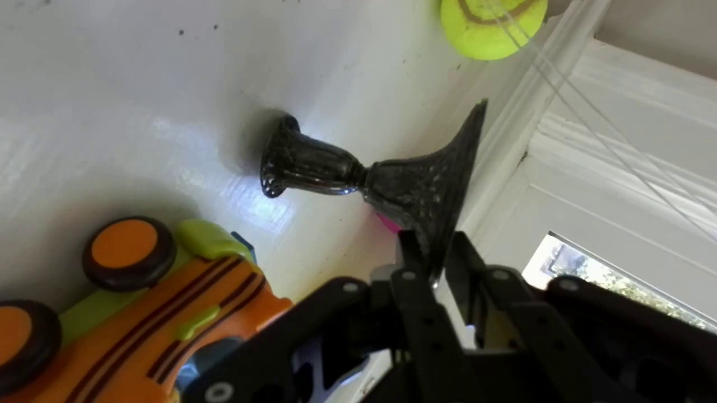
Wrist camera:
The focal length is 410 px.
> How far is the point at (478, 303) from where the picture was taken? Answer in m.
It's 0.136 metres away.
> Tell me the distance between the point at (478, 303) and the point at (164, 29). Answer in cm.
Somewhere around 13.5 centimetres.
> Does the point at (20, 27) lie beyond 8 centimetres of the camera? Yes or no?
Yes
